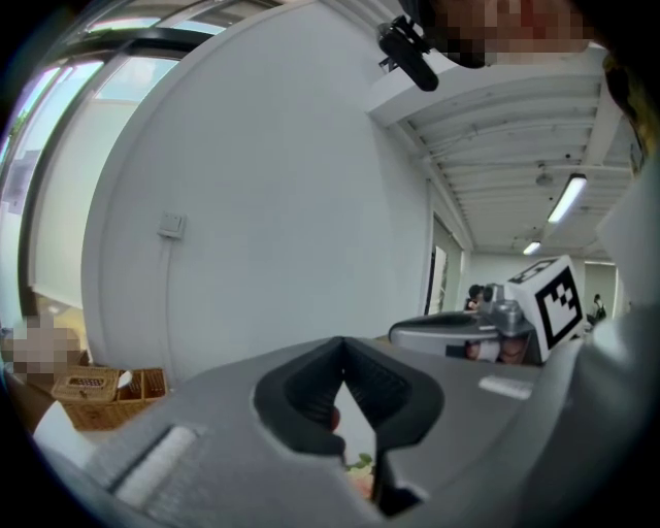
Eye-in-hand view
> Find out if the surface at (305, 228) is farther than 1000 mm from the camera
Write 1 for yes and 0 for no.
0
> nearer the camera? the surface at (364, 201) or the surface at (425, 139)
Should be the surface at (364, 201).
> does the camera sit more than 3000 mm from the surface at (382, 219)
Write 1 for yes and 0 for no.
0
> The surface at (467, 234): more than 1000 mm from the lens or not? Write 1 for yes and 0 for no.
1
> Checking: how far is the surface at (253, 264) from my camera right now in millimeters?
The camera is 561 mm from the surface at (253, 264).
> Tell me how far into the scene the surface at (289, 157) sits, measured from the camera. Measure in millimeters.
It's 607 mm away.
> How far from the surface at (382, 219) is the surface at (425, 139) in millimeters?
Somewhere around 1156 mm.
